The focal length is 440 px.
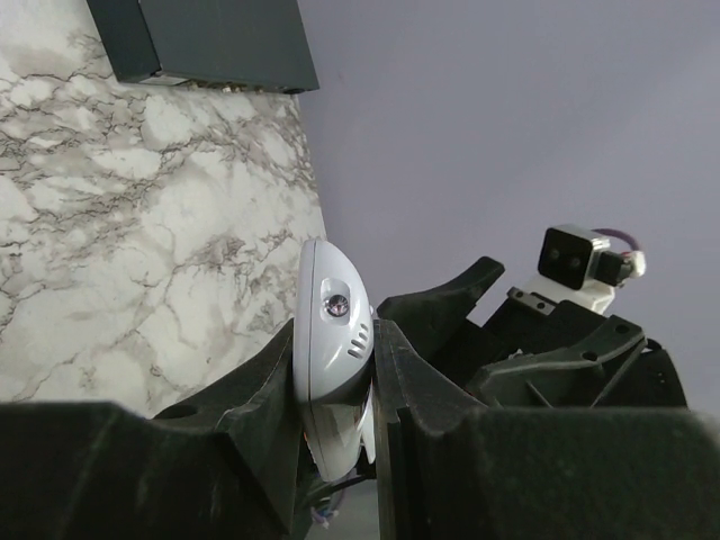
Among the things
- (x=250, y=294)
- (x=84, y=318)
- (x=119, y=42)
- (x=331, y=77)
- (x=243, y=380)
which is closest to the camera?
(x=243, y=380)

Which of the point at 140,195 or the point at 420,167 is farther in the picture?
the point at 420,167

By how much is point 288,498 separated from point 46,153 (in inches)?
11.56

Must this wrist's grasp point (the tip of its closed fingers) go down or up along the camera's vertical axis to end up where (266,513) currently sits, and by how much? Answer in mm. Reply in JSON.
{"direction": "down", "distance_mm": 24}

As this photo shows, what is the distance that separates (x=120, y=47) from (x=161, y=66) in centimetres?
3.6

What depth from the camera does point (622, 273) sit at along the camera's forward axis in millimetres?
313

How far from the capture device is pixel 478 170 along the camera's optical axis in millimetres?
746

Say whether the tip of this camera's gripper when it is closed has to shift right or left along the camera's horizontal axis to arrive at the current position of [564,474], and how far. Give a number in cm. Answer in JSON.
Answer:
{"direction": "right", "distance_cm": 2.1}

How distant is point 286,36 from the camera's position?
2.057ft

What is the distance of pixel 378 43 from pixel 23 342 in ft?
2.268

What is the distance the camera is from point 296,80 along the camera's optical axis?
64.0cm

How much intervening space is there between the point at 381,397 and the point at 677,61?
801 millimetres

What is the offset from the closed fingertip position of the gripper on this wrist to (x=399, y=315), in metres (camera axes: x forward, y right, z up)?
(0.141, 0.031, -0.008)

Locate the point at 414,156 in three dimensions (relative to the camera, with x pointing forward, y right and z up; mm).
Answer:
(765, 89, 206)

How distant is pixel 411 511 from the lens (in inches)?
2.53

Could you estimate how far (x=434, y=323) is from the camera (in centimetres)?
31.5

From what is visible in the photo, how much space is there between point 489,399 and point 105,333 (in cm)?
26.0

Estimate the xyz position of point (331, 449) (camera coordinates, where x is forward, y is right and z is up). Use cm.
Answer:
(12.2, -0.9, -4.8)

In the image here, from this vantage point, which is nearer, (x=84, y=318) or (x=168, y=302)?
(x=84, y=318)

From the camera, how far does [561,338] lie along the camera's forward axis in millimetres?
294

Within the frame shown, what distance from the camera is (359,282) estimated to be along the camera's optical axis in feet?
0.377

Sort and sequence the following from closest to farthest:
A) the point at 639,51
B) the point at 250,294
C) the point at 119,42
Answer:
the point at 119,42 < the point at 250,294 < the point at 639,51

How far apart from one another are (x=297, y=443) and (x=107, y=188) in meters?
0.295

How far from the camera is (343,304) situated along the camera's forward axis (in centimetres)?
10.8

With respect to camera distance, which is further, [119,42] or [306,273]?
[119,42]

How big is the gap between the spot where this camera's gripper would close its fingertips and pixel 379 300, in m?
0.685

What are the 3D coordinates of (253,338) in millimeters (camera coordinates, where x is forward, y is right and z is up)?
(499, -124, -71)
